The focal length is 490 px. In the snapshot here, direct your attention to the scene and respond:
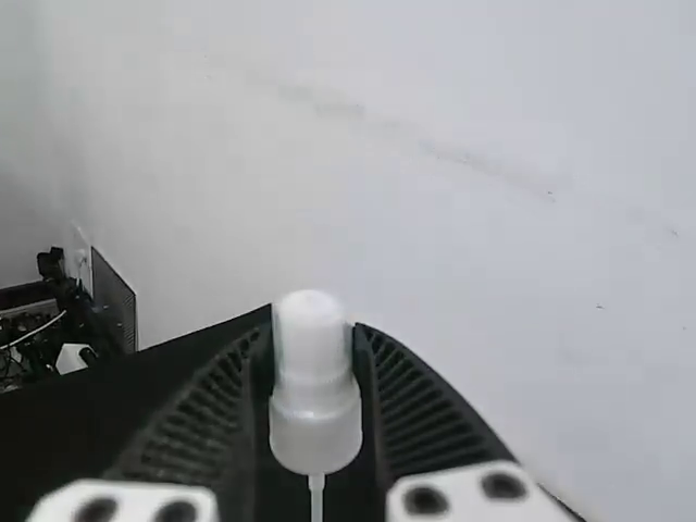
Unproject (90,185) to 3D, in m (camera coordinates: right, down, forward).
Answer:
(-0.571, -0.154, 1.130)

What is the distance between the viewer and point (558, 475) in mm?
424

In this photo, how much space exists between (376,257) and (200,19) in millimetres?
430

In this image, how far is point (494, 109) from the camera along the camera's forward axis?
403 mm

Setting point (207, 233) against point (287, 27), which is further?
point (207, 233)

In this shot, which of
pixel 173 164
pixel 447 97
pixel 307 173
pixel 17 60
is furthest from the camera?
pixel 17 60

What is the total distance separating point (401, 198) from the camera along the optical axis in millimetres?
494

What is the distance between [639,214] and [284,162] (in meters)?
0.40

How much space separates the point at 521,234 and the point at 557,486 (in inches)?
8.69

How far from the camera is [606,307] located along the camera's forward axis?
0.37 metres

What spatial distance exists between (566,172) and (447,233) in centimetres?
12.0

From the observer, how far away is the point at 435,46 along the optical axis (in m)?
0.43

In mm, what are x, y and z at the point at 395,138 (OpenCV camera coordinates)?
(53, -112, 485)

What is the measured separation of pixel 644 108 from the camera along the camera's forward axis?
1.076ft

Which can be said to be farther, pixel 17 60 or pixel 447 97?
pixel 17 60

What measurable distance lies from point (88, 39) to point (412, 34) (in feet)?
2.62

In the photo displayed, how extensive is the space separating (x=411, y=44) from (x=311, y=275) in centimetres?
29.7

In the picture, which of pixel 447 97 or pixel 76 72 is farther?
pixel 76 72

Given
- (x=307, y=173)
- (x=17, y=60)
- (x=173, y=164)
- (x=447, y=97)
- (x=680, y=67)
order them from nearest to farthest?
(x=680, y=67)
(x=447, y=97)
(x=307, y=173)
(x=173, y=164)
(x=17, y=60)

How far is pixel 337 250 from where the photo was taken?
0.58 metres

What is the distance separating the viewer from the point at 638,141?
0.34m

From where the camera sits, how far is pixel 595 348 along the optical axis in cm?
38.4

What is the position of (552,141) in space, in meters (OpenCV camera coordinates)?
(0.160, -0.084, 0.375)
